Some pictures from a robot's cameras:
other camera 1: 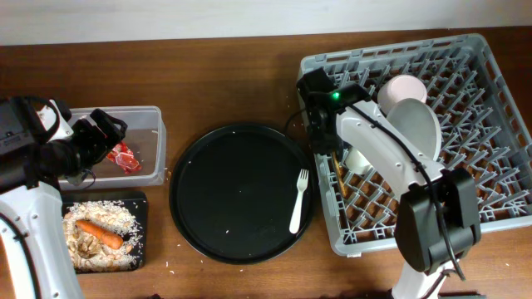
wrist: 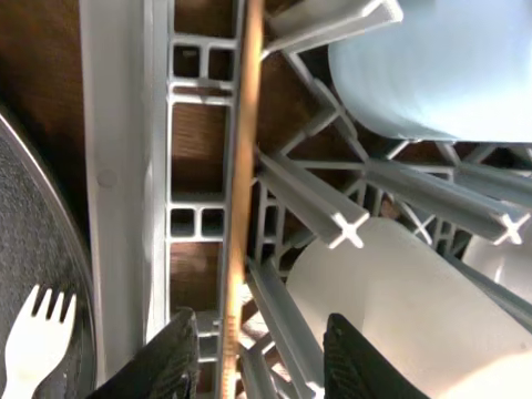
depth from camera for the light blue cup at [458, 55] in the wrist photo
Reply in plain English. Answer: In camera coordinates, the light blue cup at [458, 55] in the wrist photo has a depth of 9.0 centimeters.
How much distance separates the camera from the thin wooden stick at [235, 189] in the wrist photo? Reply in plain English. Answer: The estimated depth of the thin wooden stick at [235, 189] in the wrist photo from the camera is 15.4 centimeters.
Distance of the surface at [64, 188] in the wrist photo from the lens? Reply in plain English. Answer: The estimated depth of the surface at [64, 188] in the wrist photo from the camera is 14.4 centimeters.
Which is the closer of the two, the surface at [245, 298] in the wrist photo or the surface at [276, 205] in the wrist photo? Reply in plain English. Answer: Between the surface at [245, 298] in the wrist photo and the surface at [276, 205] in the wrist photo, the one more in the foreground is the surface at [276, 205] in the wrist photo.
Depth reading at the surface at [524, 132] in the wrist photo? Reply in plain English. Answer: Seen from the camera, the surface at [524, 132] in the wrist photo lies at a depth of 9.4 centimeters.
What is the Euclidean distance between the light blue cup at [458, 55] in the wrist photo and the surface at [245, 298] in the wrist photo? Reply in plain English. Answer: Measured in 3D, the distance from the light blue cup at [458, 55] in the wrist photo to the surface at [245, 298] in the wrist photo is 15.0 centimeters.
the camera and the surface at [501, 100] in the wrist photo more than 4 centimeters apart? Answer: yes
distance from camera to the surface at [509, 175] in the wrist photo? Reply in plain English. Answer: The camera sees the surface at [509, 175] in the wrist photo at a depth of 16.2 centimeters.
